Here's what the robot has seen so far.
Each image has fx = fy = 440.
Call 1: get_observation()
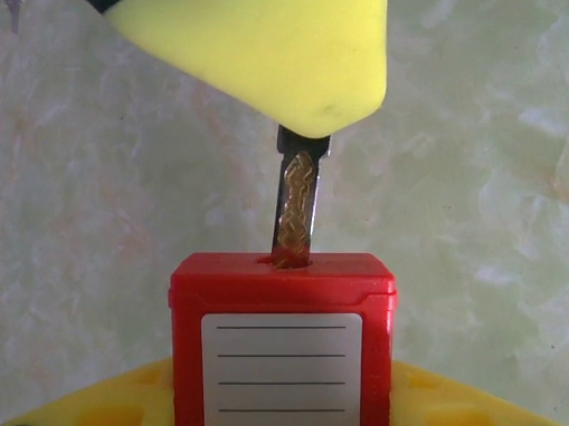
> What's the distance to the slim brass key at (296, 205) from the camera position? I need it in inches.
3.1
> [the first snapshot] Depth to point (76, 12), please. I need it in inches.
14.7
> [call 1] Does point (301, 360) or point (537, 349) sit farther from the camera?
point (537, 349)
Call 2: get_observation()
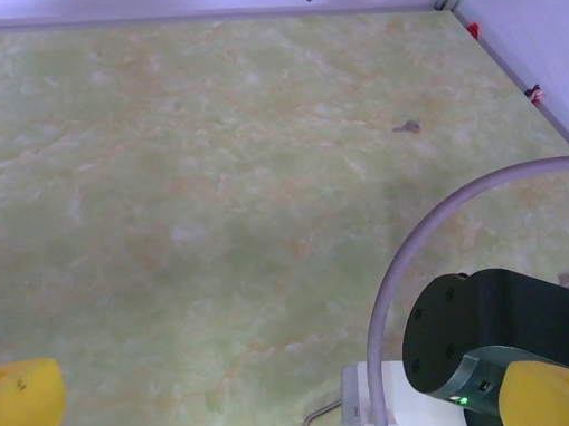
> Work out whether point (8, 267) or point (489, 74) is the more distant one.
point (489, 74)
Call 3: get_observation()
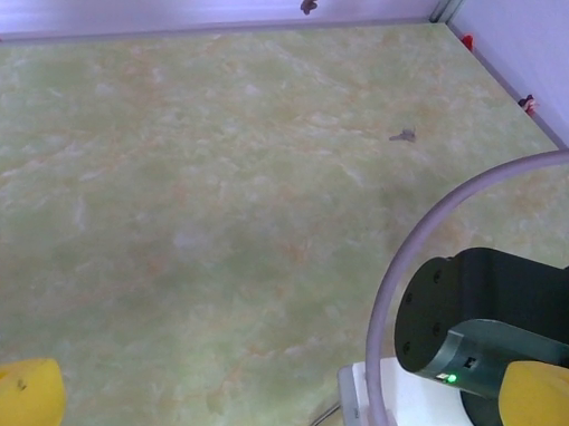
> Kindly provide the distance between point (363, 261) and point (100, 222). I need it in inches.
10.7
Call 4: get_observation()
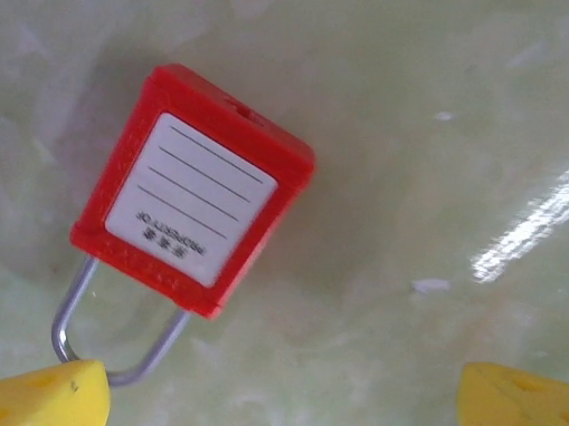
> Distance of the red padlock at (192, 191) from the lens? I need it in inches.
3.6
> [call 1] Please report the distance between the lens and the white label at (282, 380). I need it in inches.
2.9
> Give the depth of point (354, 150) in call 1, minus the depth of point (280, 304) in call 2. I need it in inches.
-5.5
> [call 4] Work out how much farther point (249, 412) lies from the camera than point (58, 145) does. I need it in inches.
1.1
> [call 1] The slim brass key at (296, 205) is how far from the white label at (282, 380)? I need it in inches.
1.2
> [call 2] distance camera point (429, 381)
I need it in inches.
7.7
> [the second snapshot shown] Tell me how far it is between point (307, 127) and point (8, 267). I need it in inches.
14.0
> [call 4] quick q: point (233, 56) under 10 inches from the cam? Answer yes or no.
Yes
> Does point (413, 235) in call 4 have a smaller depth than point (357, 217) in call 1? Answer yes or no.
Yes
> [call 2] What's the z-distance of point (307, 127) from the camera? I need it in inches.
21.6
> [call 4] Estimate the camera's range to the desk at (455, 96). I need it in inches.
4.1
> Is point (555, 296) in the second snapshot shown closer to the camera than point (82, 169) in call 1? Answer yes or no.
Yes
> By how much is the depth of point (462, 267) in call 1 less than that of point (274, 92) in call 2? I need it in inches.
12.7
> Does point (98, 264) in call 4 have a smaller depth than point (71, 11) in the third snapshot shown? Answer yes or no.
Yes
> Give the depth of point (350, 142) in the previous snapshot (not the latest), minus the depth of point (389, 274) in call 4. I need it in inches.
18.1
